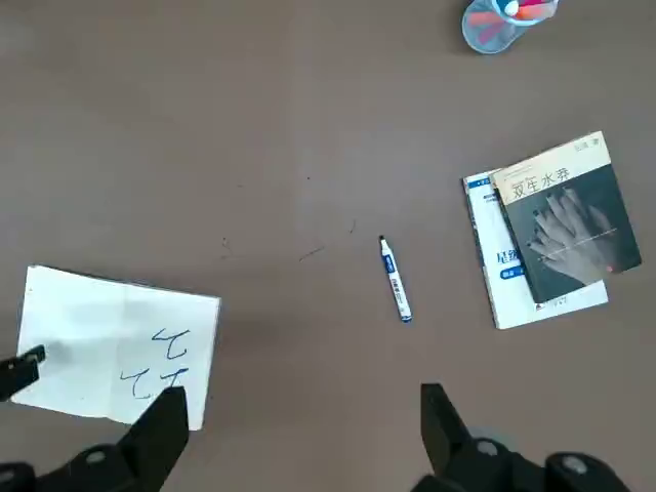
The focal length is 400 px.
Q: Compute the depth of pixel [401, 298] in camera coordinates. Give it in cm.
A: 59.7 cm
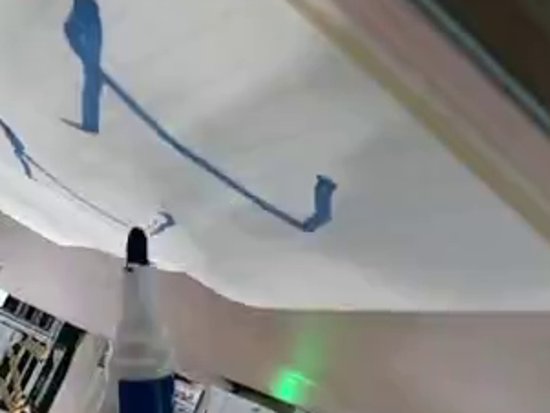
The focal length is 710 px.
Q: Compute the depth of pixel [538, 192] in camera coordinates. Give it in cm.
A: 10.5 cm
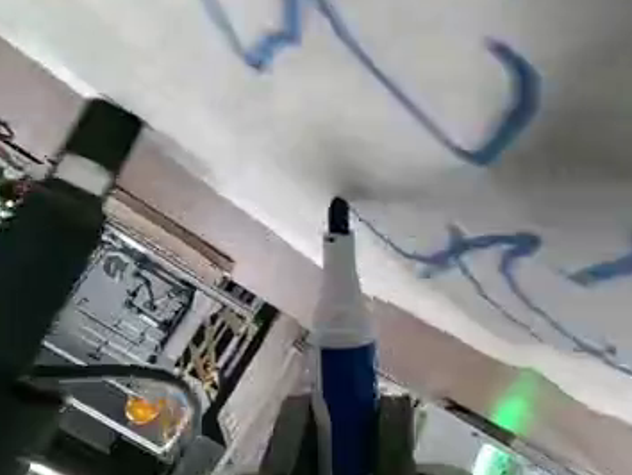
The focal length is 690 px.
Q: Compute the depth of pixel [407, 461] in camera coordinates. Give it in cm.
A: 12.1 cm
